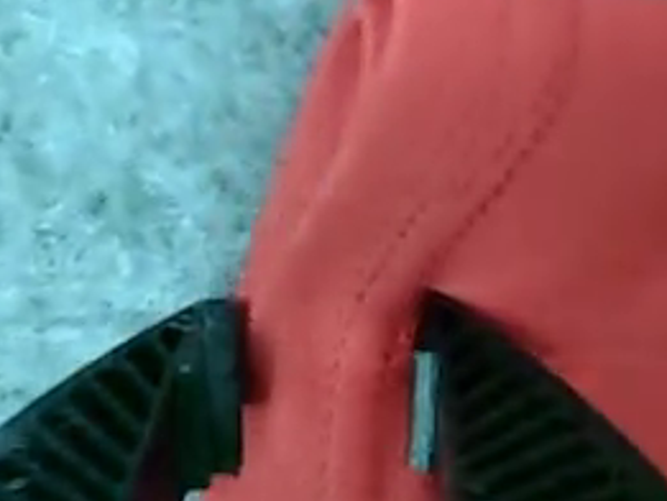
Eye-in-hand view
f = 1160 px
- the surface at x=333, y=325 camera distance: 12.0 cm
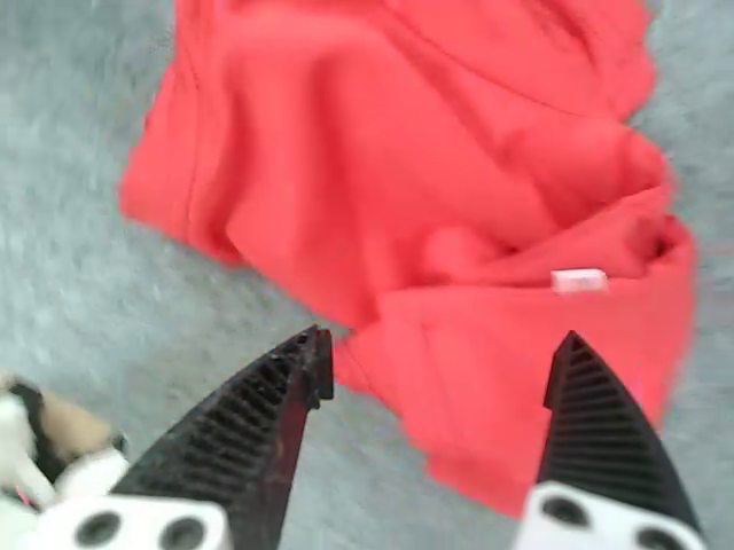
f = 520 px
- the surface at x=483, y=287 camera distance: 20.7 cm
